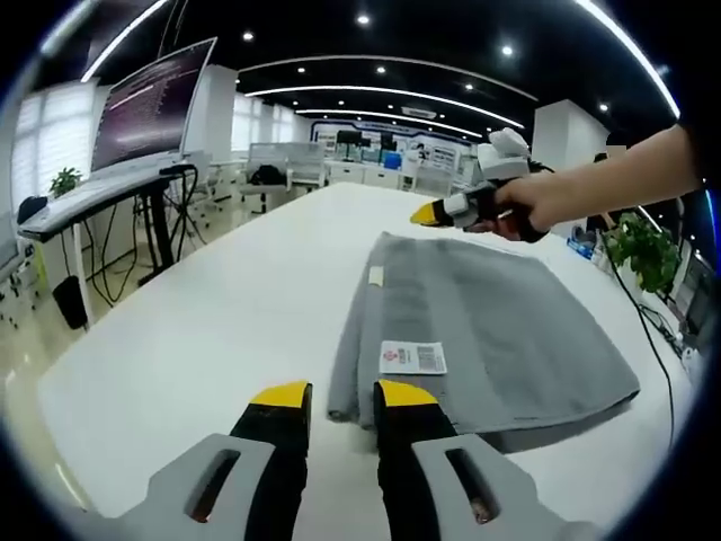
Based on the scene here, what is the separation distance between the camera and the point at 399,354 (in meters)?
0.174

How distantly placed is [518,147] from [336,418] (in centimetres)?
34.1

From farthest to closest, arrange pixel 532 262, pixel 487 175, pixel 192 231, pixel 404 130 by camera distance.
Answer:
pixel 404 130, pixel 192 231, pixel 532 262, pixel 487 175

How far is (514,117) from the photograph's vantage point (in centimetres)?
349.8

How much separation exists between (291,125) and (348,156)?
1.915m

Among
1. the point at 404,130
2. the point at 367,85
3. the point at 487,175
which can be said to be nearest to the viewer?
the point at 487,175

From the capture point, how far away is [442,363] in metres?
0.169

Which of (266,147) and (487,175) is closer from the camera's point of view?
(487,175)

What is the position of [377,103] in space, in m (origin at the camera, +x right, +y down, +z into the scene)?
(0.657, -4.487, 5.095)

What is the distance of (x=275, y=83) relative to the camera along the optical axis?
393.9cm

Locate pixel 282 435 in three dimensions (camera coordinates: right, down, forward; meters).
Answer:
(-0.024, 0.055, 0.065)

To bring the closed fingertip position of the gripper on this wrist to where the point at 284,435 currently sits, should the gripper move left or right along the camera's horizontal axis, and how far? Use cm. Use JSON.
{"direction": "left", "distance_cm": 2.1}

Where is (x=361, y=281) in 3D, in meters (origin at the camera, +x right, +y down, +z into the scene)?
(0.009, 0.008, 0.269)

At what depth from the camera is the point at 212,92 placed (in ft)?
8.477

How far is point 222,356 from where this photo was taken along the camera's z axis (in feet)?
0.488

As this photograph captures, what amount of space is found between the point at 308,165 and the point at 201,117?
2.347 metres

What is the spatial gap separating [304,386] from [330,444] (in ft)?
0.147

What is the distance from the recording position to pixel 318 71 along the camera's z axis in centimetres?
353.0

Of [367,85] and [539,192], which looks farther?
[367,85]

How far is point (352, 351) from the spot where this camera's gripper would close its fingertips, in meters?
0.051

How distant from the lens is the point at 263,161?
237.8 cm

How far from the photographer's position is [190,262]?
263 millimetres

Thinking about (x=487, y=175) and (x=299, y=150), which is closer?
(x=487, y=175)

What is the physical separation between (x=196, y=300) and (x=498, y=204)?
0.357 metres

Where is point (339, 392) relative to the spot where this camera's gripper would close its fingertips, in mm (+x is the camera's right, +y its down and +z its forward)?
(-6, 25, 15)

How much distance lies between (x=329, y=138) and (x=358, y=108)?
1144mm

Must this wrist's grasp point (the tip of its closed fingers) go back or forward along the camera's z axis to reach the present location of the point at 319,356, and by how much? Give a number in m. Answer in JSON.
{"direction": "forward", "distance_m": 0.041}
